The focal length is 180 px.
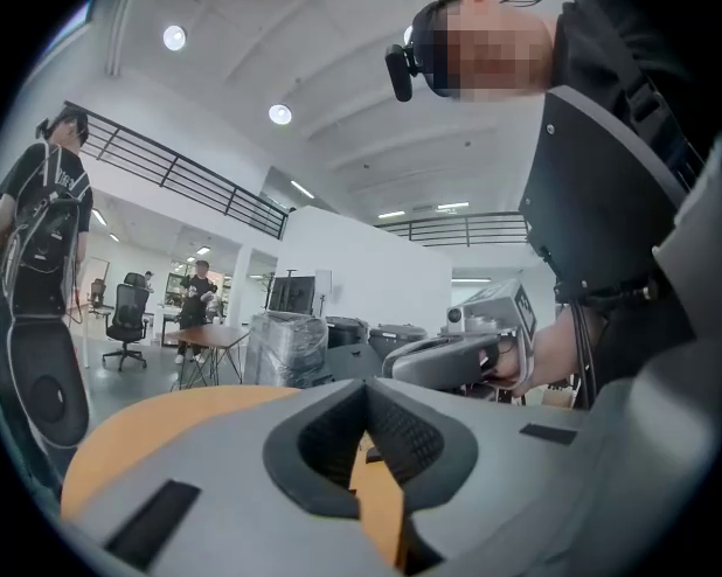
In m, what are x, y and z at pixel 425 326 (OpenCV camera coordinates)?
(0.902, 0.533, 2.335)

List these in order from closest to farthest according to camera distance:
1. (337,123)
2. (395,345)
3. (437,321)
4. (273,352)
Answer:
(273,352)
(395,345)
(437,321)
(337,123)

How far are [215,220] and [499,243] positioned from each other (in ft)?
20.353

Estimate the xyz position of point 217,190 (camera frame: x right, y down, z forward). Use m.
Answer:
(-3.272, -2.211, 3.060)

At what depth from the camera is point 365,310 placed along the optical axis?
2.850 metres

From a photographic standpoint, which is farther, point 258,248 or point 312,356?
point 258,248

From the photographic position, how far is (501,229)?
3.374 m

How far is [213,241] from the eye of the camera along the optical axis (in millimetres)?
3442

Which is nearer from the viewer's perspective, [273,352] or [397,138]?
[273,352]

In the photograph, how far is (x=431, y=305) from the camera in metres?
2.363

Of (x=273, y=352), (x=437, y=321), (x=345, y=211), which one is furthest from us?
(x=345, y=211)

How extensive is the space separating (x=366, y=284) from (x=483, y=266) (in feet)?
8.573

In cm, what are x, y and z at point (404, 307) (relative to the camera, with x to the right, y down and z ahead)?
(64.5, 28.6, 253.5)

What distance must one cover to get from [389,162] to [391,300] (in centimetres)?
486.0

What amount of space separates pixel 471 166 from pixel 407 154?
203.3cm

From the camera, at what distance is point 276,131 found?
376.4 cm

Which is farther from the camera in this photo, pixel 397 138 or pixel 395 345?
pixel 397 138

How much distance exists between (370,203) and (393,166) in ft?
7.098

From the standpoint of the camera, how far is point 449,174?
15.739ft

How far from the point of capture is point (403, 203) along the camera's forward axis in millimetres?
6719

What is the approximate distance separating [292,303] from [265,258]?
2.239m

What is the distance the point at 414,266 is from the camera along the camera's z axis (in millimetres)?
2584

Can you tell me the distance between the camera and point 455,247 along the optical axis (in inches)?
146.16
